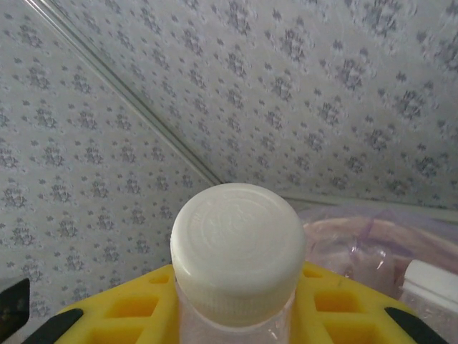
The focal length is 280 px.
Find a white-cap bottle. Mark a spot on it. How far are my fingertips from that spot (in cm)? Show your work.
Where the fingertips would meet: at (233, 278), depth ≈ 9.3 cm
White-cap bottle: at (237, 240), depth ≈ 6.4 cm
Forward = object depth − fingertip depth = 6.4 − 9.3 = -2.9 cm
Right of the fingertips ≈ 0.1 cm
Down from the fingertips ≈ -2.0 cm
Total distance = √(forward² + right² + down²) = √((-2.9)² + 0.1² + (-2.0)²) = 3.5 cm
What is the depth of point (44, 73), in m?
0.611
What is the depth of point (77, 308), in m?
0.064
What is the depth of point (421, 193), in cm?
49.3
